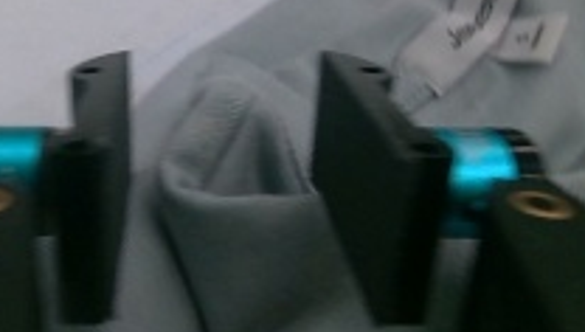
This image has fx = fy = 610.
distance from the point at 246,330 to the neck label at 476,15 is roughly eleven centimetres
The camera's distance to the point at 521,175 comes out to nine centimetres.
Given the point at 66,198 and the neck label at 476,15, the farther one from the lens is the neck label at 476,15.
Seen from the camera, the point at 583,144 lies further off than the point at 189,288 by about four centimetres.
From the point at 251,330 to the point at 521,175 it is five centimetres.
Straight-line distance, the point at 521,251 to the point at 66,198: five centimetres.
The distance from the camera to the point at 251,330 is eleven centimetres.
